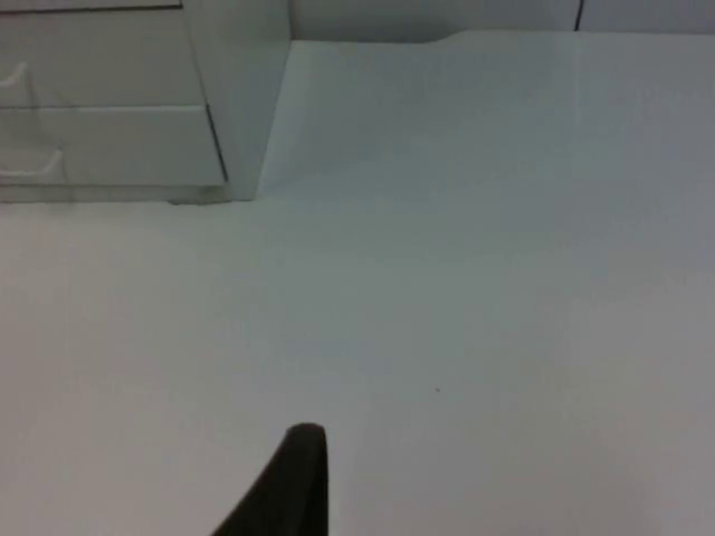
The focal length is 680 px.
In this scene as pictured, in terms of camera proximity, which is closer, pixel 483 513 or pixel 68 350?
pixel 483 513

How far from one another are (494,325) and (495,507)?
0.431 ft

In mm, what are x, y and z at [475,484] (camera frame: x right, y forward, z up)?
(70, 405, -116)

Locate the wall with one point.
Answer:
[648, 15]

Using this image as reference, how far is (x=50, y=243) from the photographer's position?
1.840 ft

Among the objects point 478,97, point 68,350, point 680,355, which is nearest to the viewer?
point 680,355

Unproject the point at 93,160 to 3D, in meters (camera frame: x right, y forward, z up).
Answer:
(-0.210, 0.547, 0.102)

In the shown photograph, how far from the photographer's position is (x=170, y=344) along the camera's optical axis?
487 millimetres

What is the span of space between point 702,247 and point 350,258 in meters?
0.26

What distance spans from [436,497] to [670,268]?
248mm

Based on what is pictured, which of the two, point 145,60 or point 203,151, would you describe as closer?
point 145,60

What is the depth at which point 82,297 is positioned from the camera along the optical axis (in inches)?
20.51

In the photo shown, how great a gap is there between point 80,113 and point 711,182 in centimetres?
49.5

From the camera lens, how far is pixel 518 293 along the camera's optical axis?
0.49 meters

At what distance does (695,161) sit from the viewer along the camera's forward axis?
57.1 centimetres

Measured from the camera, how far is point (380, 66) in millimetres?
695

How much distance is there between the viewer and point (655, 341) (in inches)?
18.15

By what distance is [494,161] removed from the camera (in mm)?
589
